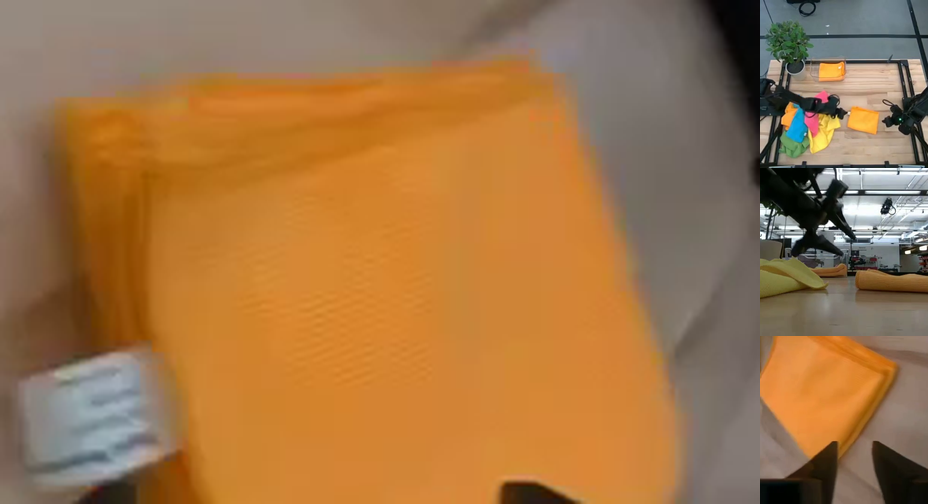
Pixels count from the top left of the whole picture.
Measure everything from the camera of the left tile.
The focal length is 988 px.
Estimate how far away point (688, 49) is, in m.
0.438
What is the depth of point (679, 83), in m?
0.422
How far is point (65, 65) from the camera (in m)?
0.195
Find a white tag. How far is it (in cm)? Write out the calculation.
Location: (92, 417)
Opposite edges: (23, 435), (168, 406)
Size in pixels = sqrt((168 - 23)^2 + (435 - 406)^2) = 148 px
Physical size: about 2.6 cm
Depth = focal length * physical size / size in pixels = 988 * 2.6 / 148 = 17.4 cm
